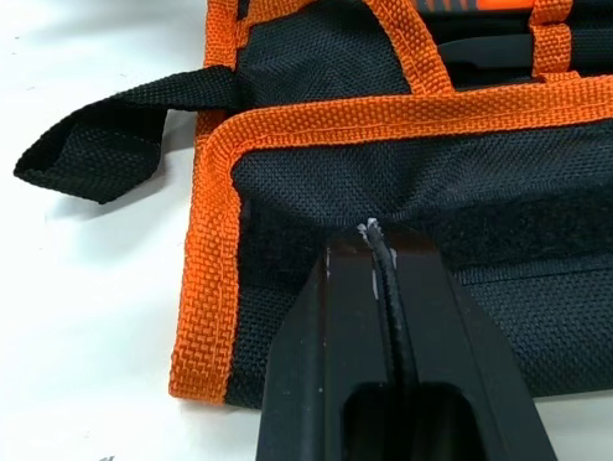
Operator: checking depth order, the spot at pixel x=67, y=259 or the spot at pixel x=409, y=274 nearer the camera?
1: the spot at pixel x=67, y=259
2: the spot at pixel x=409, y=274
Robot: 2
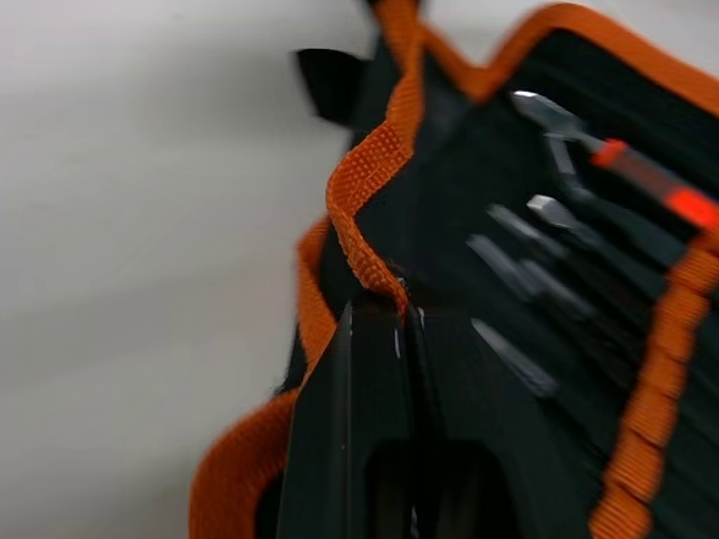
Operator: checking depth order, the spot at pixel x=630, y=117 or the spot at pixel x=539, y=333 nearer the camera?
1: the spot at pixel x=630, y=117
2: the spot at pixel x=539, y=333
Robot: 2
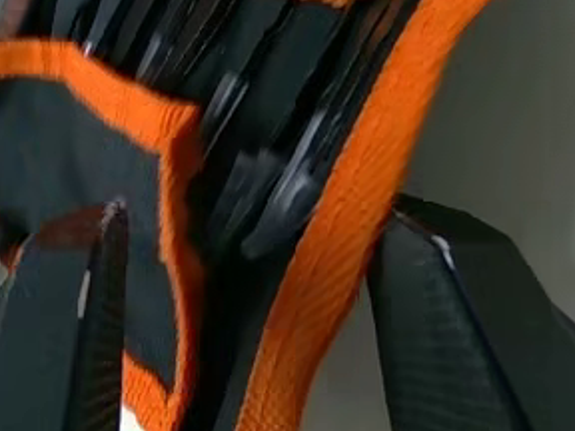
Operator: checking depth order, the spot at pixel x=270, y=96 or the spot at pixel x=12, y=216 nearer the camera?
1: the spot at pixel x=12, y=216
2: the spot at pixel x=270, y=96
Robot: 2
